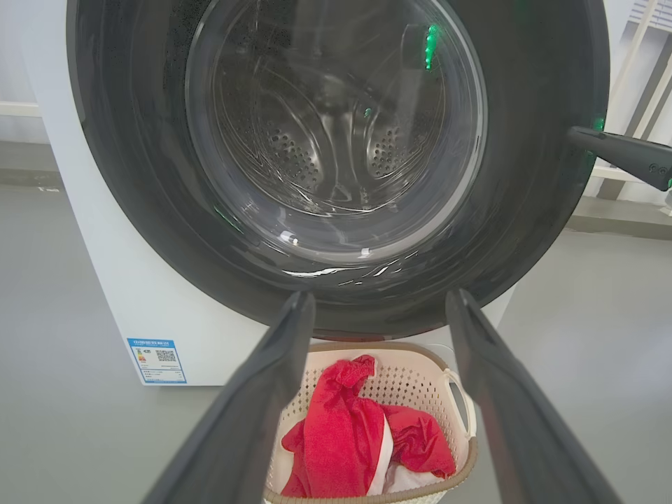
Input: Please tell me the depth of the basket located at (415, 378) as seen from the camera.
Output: 0.575 metres.
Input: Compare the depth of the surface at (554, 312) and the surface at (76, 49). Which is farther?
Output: The surface at (554, 312).
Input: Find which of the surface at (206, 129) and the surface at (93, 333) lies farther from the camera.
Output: The surface at (93, 333).
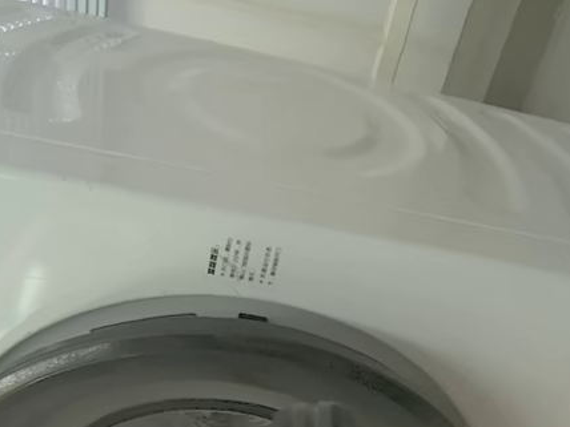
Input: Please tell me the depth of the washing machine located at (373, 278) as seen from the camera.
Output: 0.466 metres.
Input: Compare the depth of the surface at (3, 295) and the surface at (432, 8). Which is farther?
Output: The surface at (432, 8).
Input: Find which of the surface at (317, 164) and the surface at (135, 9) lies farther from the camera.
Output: The surface at (135, 9).
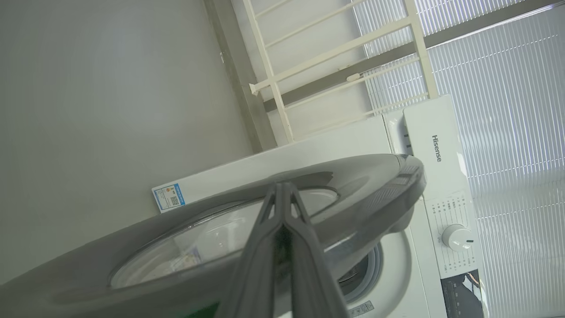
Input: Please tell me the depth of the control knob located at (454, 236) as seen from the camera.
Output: 0.448 metres.
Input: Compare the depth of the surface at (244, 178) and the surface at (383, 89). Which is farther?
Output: The surface at (383, 89).
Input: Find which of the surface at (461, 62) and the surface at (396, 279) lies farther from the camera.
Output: The surface at (461, 62).
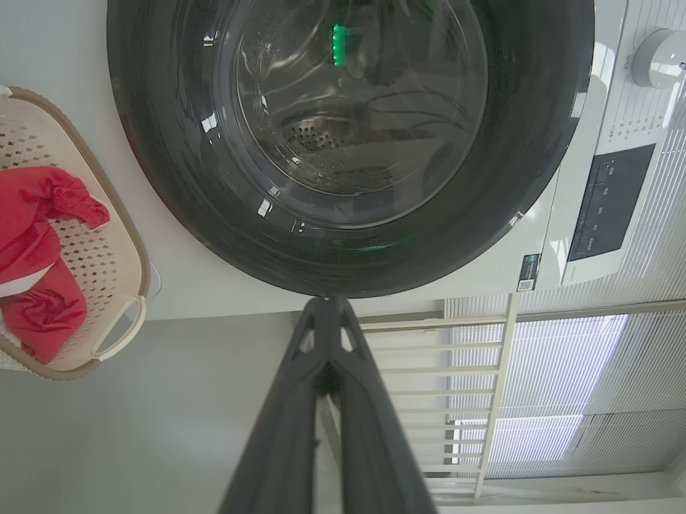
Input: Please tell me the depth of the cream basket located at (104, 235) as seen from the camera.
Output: 0.500 metres.
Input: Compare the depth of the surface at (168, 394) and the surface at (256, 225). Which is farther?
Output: The surface at (168, 394).
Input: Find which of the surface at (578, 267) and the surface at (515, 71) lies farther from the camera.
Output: The surface at (578, 267).
